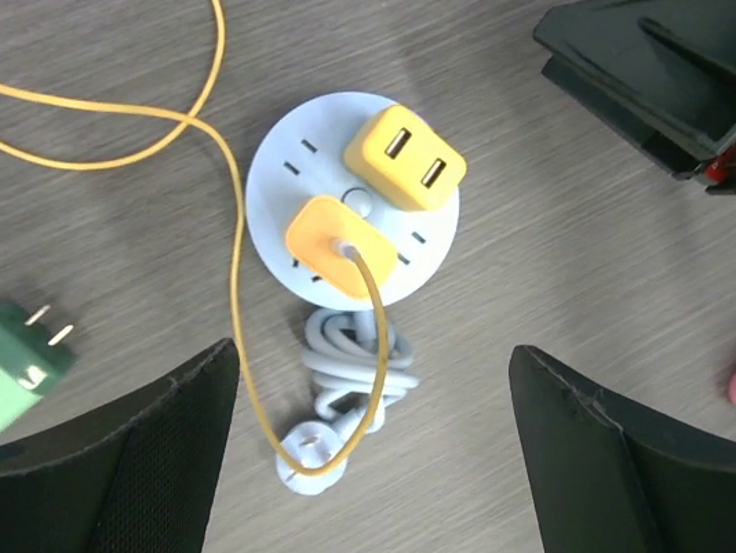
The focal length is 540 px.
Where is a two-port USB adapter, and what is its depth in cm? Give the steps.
Location: (404, 160)
Endpoints: (364, 126), (450, 196)
Apparent span = √((450 - 364)² + (196 - 126)²) = 111 px
Actual span ≈ 4.3 cm
Distance = focal length · actual span / apparent span = 540 · 4.3 / 111 = 20.9 cm
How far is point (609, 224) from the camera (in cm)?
32.1
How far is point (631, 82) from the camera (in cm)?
19.0
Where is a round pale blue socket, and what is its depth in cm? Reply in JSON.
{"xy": [291, 186], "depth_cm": 24.1}
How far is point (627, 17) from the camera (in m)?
0.187
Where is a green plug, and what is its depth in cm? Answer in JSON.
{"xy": [4, 366], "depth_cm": 22.5}
